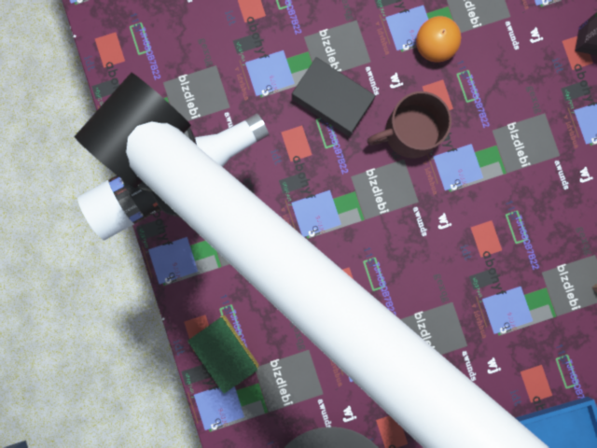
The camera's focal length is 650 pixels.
- What distance is the mug at column 416, row 125 from the camera at (millimetres)? Format: JSON
- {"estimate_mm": 1008}
- What depth would a depth sensor at the camera report for the box at column 332, row 96 (millimetres)? Format: JSON
- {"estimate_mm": 978}
- How far does the camera sit from the sponge at column 224, row 354 (millimetres)? Format: JSON
- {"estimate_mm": 954}
- Is the spot at pixel column 150, row 140 set back farther from the camera than the spot at pixel column 478, row 372? Format: JSON
- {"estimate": false}
- Is the spot at pixel column 451, row 185 in front of the spot at pixel column 149, row 203, as seen from the camera? Format: JSON
- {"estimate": false}
- Which sits in front relative to the camera, the spot at pixel column 343, row 443 or the spot at pixel column 151, row 91? Format: JSON
- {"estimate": "spot at pixel column 151, row 91"}
